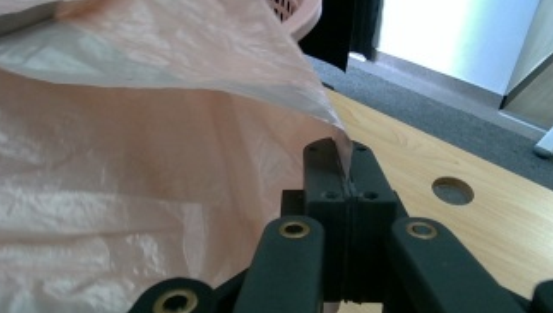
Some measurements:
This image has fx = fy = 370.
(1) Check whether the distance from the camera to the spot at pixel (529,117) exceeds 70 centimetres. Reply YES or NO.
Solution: YES
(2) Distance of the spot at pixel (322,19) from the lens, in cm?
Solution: Looks like 154.8 centimetres.
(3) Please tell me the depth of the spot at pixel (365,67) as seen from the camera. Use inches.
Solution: It's about 80.6 inches away.
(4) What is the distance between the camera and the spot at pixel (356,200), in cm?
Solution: That's 7.9 centimetres.
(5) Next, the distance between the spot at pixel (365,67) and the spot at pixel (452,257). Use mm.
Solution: Looks like 2105 millimetres.
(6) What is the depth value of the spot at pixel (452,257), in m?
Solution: I'd estimate 0.061 metres.
